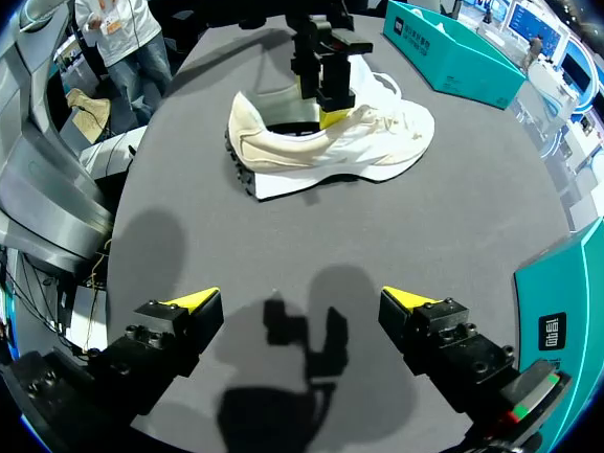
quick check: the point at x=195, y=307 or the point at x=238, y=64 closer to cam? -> The point at x=195, y=307
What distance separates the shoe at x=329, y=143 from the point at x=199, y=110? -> 28 centimetres
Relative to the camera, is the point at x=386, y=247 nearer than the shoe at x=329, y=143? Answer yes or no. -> No
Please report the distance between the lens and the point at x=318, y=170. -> 25 centimetres
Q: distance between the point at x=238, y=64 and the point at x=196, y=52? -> 22 centimetres
